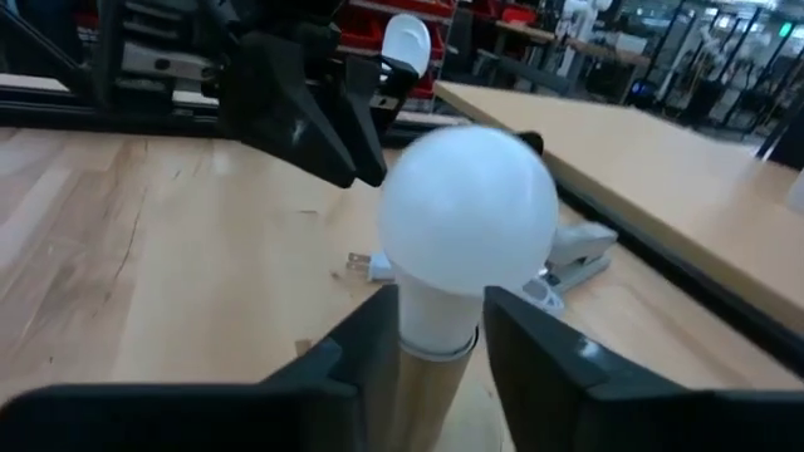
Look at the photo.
Operator: how much left or right till im lined up with the lightbulb located at (467, 220)
Report lengths in m. Return JSON. Positive means right.
Robot: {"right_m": 0.008}
Operator: Up-down offset from the TCP line to the lightbulb located at (467, 220), per the wrist camera in m? Return JSON. Positive means up.
Robot: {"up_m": 0.017}
Operator: How far ahead of the fingertips is the lightbulb located at (467, 220), measured along the gripper's pointing direction in m? Return JSON.
Robot: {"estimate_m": 0.013}
